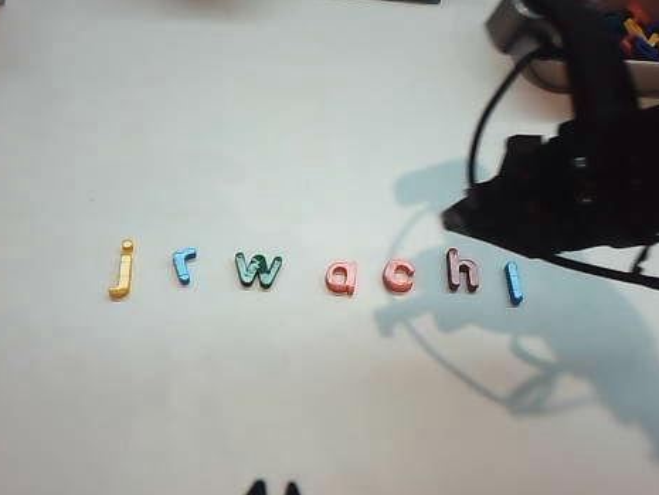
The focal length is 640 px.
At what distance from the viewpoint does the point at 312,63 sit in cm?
54.7

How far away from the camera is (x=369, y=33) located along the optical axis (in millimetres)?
573

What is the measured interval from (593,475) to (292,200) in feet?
0.89

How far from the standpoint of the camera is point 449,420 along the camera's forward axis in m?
0.41

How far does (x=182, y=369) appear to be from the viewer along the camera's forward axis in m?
0.41

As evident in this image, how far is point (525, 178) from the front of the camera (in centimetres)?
28.9

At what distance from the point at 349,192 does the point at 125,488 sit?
252mm

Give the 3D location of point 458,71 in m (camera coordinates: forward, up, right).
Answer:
(0.564, 0.154, 0.113)

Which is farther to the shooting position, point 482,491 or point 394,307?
point 394,307

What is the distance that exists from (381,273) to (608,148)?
206mm

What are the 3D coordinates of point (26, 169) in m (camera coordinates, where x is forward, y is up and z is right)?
(0.463, 0.055, -0.216)

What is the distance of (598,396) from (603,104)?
0.22m

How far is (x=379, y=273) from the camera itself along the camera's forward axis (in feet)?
1.50

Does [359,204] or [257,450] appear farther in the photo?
[359,204]

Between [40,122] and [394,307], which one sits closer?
[394,307]

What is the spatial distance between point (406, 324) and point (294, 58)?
0.25 meters

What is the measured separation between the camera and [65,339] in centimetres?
40.6

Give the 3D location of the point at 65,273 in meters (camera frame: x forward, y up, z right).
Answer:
(0.428, -0.017, -0.174)

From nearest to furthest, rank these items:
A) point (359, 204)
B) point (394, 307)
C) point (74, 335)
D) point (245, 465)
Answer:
1. point (245, 465)
2. point (74, 335)
3. point (394, 307)
4. point (359, 204)

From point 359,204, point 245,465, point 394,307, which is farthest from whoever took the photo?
point 359,204

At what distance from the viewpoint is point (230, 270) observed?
44.3cm

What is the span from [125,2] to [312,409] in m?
0.38

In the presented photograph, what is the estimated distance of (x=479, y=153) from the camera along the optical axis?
52.1 cm
